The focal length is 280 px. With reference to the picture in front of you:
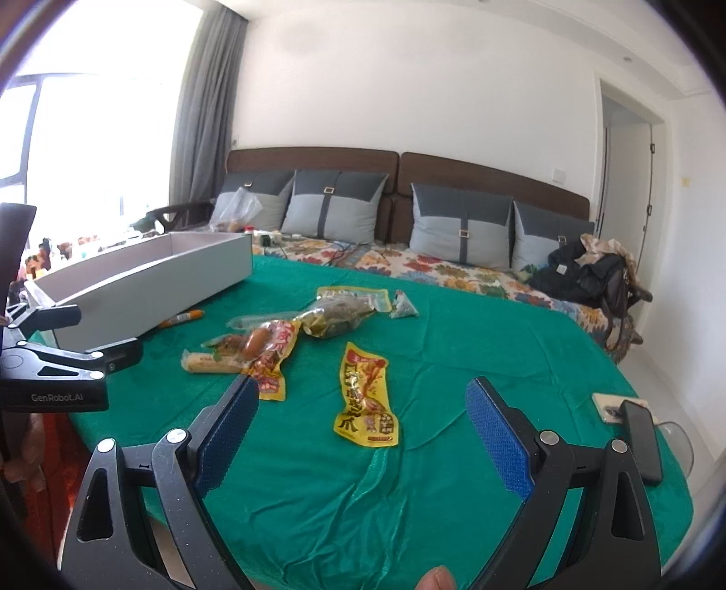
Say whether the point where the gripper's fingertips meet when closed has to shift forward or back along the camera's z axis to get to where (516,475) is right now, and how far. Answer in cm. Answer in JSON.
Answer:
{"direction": "back", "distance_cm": 6.9}

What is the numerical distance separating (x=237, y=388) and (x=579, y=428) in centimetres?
40.6

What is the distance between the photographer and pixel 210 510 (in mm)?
157

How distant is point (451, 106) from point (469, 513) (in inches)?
74.75

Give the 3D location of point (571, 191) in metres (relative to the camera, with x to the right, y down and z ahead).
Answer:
(1.377, -0.703, 1.318)

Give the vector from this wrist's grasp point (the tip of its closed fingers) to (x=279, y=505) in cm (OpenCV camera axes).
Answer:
(-6.6, 13.2, 4.9)

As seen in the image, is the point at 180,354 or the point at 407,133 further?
the point at 407,133

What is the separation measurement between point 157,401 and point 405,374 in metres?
0.33

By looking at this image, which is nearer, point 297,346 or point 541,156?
point 297,346

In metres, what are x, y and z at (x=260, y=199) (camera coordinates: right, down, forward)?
(-0.602, -0.622, 1.562)

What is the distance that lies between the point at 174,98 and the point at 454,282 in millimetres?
2377

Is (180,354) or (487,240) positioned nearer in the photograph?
(180,354)

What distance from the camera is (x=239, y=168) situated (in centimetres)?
174.7

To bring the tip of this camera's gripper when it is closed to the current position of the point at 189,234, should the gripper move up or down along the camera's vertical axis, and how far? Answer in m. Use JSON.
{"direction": "up", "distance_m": 0.216}

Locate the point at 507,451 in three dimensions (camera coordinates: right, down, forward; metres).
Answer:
(0.047, 0.047, 0.069)

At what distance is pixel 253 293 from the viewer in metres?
0.58

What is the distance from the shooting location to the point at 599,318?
0.89 meters

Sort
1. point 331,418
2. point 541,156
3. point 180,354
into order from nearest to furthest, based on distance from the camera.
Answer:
1. point 331,418
2. point 180,354
3. point 541,156

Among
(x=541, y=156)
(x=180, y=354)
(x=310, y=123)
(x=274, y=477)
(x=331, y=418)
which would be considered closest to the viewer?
(x=274, y=477)

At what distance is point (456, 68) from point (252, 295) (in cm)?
185.7

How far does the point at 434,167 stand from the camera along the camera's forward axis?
146.4 centimetres

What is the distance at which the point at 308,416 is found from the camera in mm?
285

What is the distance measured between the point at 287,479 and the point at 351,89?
2.01 meters

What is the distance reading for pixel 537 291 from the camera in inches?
42.45

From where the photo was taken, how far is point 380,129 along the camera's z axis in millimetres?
1532

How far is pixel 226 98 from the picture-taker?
1.58m

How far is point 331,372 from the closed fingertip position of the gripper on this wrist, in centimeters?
24.5
